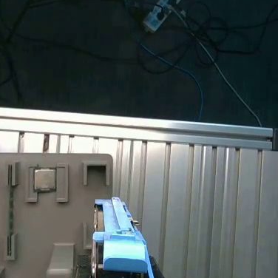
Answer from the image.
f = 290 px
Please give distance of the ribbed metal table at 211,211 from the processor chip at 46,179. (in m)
About 0.276 m, straight-line.
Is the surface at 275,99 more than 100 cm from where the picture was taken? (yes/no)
yes
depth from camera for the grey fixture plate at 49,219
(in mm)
Roughly 438 mm from the viewpoint.
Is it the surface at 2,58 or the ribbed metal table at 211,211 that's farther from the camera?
The surface at 2,58, by depth.
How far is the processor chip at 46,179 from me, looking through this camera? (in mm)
Roughly 435 mm.
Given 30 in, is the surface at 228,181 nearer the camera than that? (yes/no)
yes
